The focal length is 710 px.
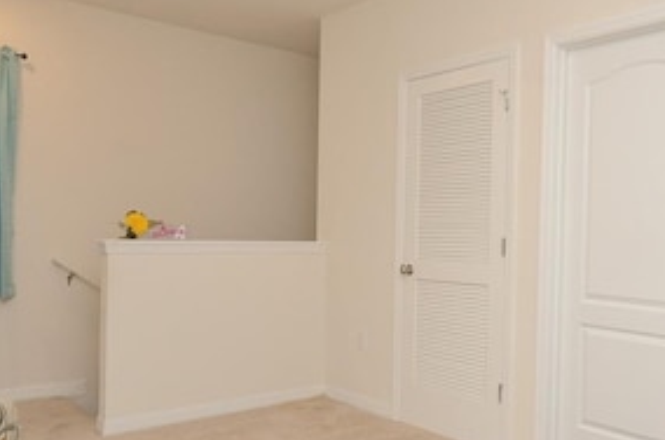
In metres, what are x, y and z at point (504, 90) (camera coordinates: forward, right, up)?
(3.35, 0.85, 0.64)

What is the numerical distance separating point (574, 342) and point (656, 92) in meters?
1.16

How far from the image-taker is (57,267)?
16.2 ft

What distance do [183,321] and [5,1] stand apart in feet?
7.44

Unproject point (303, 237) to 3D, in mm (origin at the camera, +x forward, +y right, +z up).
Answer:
(6100, -204, -144)

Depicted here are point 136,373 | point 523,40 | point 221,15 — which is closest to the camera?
point 523,40

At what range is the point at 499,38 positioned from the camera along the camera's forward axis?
3.37 metres

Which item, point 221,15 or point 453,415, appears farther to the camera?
point 221,15

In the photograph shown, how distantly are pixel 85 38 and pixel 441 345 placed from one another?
3.11 metres

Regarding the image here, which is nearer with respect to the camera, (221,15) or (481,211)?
(481,211)

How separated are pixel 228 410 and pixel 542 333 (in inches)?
80.5

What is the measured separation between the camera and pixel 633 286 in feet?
9.13

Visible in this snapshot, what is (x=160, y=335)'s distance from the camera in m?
4.14

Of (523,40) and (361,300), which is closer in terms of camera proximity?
(523,40)

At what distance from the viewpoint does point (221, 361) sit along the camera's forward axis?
4.33m

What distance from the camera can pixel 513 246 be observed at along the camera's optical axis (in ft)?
10.8

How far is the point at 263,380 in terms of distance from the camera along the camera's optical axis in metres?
4.47

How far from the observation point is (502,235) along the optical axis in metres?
3.36

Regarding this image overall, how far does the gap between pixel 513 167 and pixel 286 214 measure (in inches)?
114

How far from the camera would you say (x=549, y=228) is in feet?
10.1

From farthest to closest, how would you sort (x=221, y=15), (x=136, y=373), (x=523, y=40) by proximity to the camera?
(x=221, y=15) → (x=136, y=373) → (x=523, y=40)

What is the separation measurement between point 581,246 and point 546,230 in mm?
176

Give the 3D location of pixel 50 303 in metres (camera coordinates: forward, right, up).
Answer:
(4.93, -1.74, -0.53)
